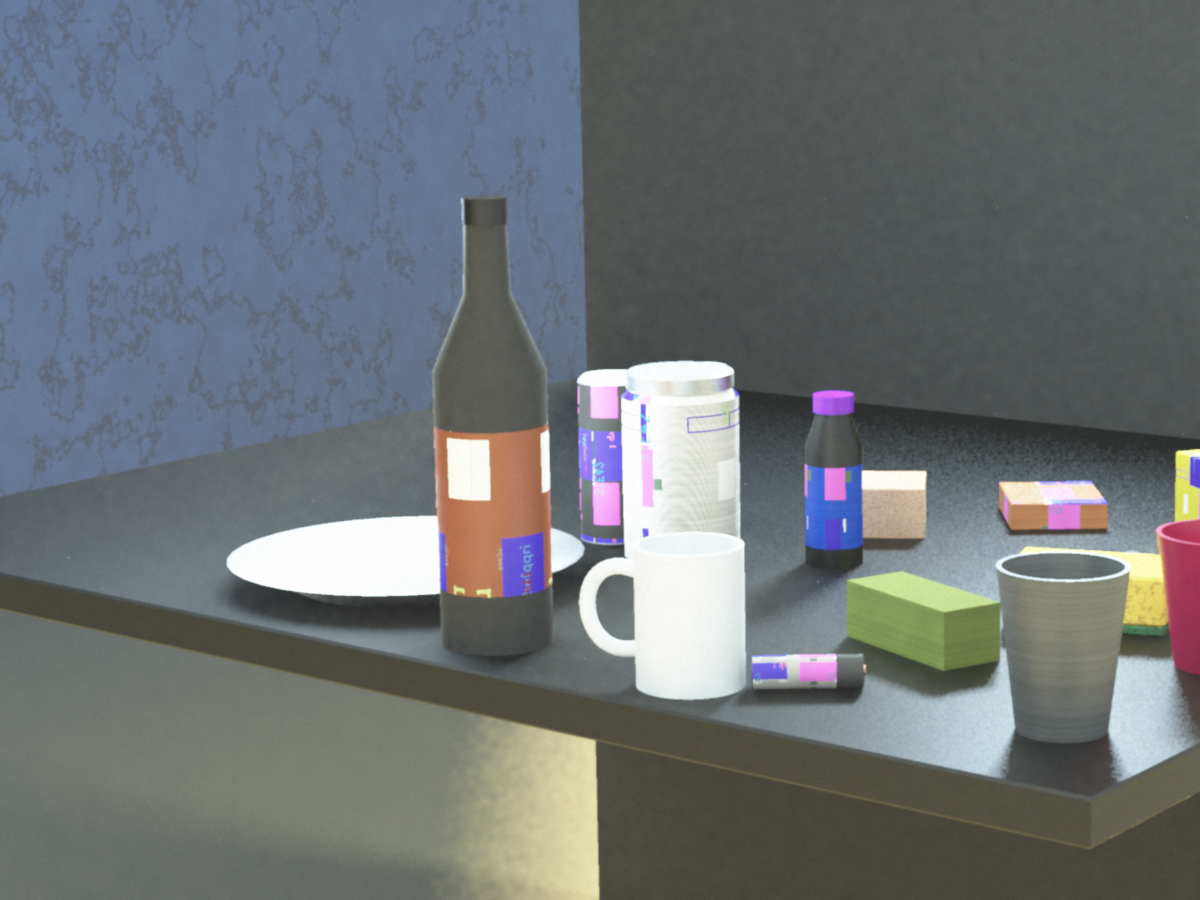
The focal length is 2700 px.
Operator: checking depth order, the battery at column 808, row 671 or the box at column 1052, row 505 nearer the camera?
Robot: battery
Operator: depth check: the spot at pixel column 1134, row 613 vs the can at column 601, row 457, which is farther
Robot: can at column 601, row 457
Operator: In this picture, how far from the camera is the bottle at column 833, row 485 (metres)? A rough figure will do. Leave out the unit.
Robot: 2.0
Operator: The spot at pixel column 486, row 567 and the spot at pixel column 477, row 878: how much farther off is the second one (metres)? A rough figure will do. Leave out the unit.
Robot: 1.4
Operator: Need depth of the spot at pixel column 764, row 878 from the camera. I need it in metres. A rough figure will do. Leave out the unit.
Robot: 2.9
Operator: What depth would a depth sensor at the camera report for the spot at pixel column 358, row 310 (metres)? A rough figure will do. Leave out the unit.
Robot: 5.8
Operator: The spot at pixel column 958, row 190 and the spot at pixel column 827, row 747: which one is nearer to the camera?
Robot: spot at pixel column 827, row 747
